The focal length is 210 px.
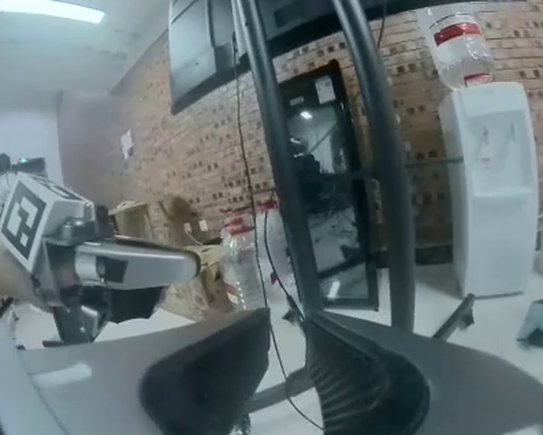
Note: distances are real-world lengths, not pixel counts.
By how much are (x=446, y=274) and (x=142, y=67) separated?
127.28 inches

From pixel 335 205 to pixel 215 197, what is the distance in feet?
3.627

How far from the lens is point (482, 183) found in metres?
0.500

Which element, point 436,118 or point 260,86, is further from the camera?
point 436,118

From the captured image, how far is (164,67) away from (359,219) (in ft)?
7.242

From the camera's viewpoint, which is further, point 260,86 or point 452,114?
point 452,114

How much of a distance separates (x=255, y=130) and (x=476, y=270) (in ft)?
4.610

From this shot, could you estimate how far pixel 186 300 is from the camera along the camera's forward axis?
40.11 inches

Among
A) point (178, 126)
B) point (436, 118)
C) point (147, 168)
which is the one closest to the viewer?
point (436, 118)

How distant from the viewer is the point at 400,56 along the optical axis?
782 mm

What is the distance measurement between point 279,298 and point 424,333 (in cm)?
73.3

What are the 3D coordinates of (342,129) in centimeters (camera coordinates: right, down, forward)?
(26.3, -33.2, 70.8)

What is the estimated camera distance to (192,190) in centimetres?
176.2

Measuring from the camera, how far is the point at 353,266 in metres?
0.808

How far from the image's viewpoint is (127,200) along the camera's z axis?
245.9cm

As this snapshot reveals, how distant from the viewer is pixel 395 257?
329 millimetres

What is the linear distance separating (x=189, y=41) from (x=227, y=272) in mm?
977

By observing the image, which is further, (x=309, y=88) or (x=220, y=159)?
(x=220, y=159)

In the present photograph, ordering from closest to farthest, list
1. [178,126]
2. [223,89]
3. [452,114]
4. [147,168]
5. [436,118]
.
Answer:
[452,114], [436,118], [223,89], [178,126], [147,168]

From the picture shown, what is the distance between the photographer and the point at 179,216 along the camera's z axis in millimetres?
1934

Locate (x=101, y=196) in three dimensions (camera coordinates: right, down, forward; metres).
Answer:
(-2.789, -0.330, 2.918)

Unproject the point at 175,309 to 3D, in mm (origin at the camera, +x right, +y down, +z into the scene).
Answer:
(-556, 530, 1097)

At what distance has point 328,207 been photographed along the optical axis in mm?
809
